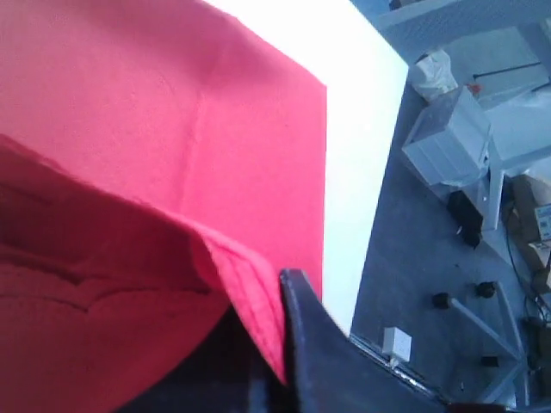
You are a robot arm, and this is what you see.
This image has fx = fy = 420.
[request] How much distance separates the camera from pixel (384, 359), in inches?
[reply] About 58.4 in.
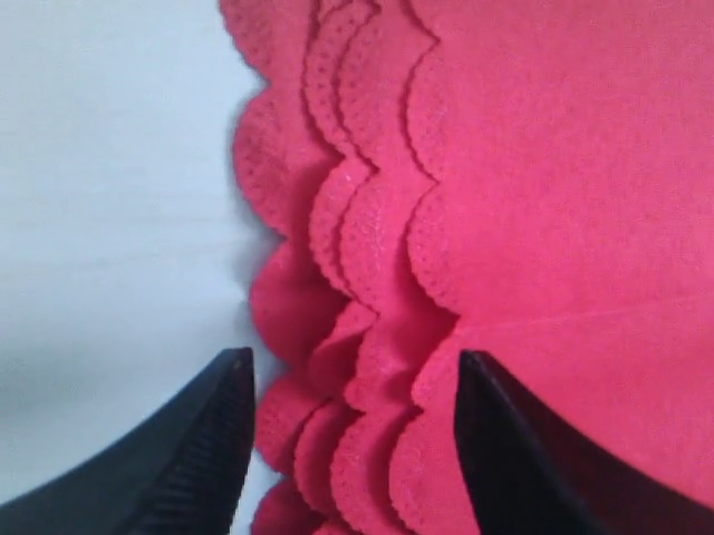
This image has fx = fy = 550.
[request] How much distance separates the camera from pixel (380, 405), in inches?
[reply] About 5.8 in.
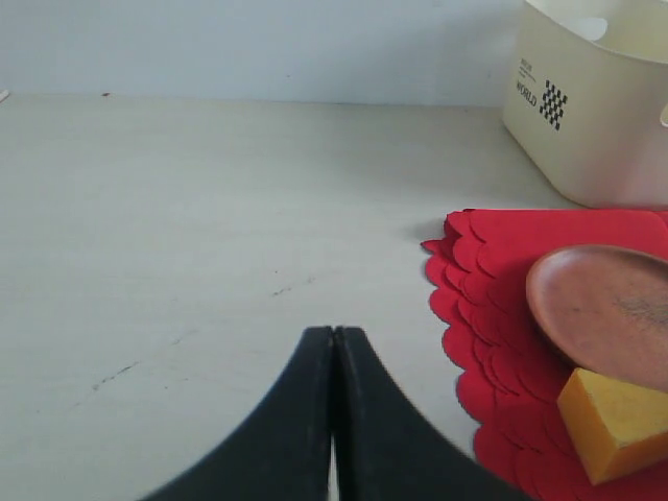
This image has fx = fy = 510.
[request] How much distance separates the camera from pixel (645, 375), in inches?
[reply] About 12.6 in.
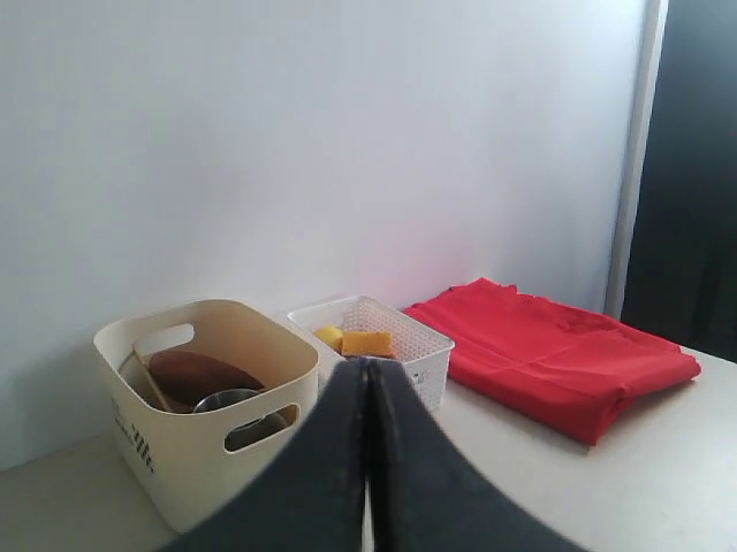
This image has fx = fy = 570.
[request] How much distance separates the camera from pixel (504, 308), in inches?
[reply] About 39.6 in.
